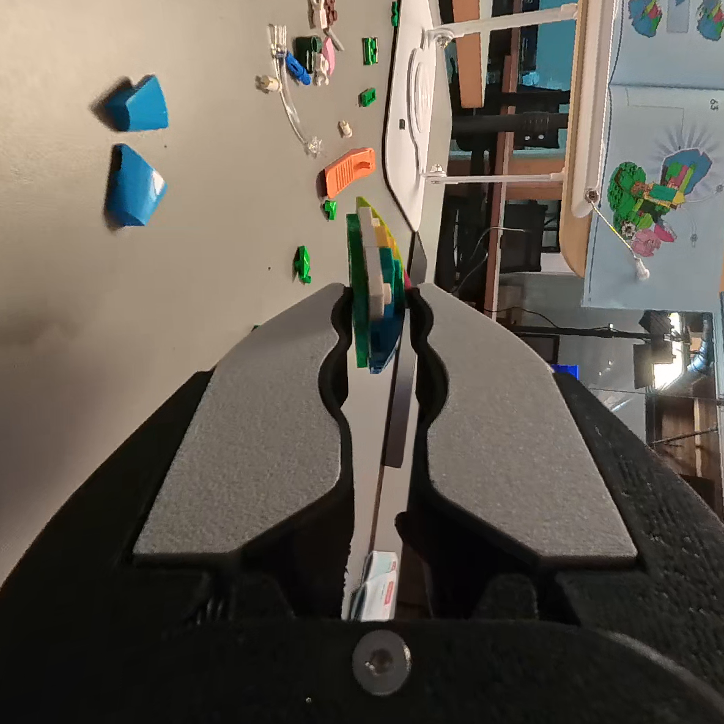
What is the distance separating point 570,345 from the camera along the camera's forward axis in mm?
3712

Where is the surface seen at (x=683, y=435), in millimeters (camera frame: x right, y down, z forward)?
(2542, 548, 3812)

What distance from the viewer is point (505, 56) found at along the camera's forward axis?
1.94m

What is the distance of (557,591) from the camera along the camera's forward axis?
63 mm

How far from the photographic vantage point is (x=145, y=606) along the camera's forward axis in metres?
0.06

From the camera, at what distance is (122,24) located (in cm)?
12.7

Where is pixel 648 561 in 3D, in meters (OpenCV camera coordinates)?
(0.037, 0.025, 0.064)

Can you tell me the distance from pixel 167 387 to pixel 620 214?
0.41m

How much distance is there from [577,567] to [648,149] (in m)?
0.45

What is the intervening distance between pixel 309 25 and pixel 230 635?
0.26 m

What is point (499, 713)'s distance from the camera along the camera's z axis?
0.05 metres

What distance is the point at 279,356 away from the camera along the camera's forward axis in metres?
0.10

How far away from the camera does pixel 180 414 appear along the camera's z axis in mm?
88

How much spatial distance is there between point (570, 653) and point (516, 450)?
0.102 feet

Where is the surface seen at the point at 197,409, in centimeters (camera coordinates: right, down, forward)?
(-2.9, 0.8, 8.9)

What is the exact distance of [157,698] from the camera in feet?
0.17
